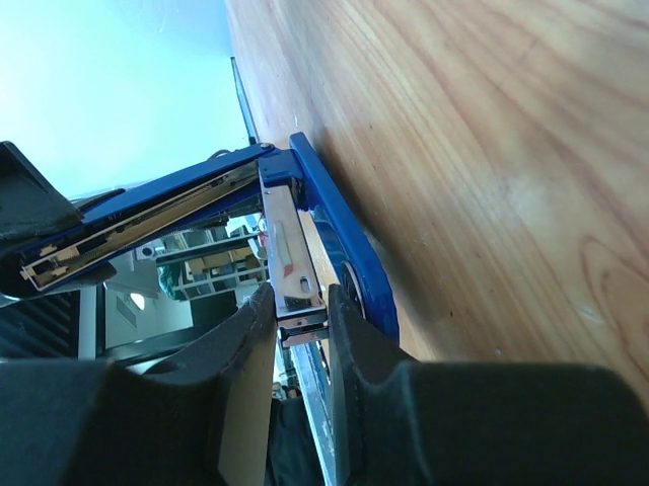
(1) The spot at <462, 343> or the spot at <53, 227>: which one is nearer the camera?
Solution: The spot at <462, 343> is in front.
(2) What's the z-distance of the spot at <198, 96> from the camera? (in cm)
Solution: I'd estimate 81.2 centimetres.
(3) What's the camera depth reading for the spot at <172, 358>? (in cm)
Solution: Its depth is about 7.8 centimetres.
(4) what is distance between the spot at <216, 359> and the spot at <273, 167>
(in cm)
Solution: roughly 14.1 centimetres
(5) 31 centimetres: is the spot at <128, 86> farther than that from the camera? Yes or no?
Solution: yes
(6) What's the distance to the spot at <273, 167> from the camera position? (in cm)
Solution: The depth is 20.4 centimetres.
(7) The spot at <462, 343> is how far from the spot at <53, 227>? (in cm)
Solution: Approximately 17.0 centimetres.
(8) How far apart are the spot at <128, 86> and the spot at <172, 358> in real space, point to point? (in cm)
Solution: It's about 81.8 centimetres.
